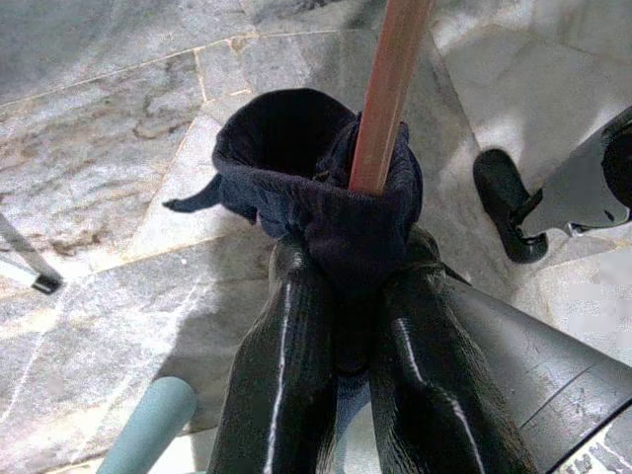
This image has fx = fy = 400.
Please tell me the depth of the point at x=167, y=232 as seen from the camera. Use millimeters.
The depth is 674 mm.
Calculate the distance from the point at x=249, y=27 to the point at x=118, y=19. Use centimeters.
Around 22.7 cm.
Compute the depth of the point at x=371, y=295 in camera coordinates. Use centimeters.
The depth is 7.2 cm.
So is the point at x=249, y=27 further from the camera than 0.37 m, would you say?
Yes
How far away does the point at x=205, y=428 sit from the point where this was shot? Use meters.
It's about 0.674 m away.
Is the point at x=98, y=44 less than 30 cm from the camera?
No
